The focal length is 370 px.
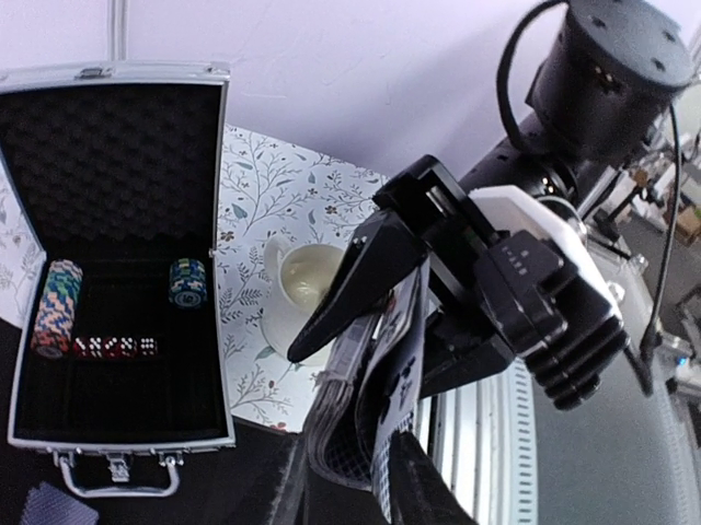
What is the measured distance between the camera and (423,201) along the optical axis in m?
0.15

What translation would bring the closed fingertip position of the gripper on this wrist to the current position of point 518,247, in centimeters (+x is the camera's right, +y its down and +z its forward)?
(4.6, -5.5, 0.1)

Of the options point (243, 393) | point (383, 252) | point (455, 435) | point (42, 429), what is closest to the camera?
point (383, 252)

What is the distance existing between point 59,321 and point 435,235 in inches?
13.16

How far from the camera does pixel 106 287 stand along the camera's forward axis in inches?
13.51

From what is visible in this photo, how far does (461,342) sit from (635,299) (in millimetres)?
785

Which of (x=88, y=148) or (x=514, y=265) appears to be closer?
(x=514, y=265)

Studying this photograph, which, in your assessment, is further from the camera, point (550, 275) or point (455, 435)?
point (455, 435)

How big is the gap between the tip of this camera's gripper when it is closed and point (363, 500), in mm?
242

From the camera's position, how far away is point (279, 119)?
680 millimetres

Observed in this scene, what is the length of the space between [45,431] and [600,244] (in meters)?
1.04

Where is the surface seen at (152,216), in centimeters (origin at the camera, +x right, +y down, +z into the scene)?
(-19.6, -4.2, 34.0)

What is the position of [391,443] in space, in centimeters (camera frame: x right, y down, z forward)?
(1.1, 4.5, 8.2)

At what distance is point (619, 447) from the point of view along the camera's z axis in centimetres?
38.9

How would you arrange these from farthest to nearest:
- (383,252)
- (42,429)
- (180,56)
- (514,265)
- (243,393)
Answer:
(180,56)
(243,393)
(42,429)
(383,252)
(514,265)

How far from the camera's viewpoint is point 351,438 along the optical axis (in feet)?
0.33

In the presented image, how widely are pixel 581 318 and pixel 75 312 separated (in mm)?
396

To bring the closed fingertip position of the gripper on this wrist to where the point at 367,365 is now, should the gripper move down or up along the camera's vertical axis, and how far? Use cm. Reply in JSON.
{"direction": "up", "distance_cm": 1.8}

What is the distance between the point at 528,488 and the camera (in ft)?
1.07

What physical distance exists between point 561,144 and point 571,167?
0.059 feet

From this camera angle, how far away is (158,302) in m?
0.36

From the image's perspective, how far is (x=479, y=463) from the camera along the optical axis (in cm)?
34.0

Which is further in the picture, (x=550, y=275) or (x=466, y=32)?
(x=466, y=32)

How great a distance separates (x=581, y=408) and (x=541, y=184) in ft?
1.41

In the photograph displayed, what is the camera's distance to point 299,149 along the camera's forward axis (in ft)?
2.08

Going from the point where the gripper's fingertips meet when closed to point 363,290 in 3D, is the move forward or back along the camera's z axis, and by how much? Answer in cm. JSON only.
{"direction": "forward", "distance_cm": 5.4}

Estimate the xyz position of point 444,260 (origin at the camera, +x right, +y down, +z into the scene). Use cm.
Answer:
(3.8, 0.1, 14.3)
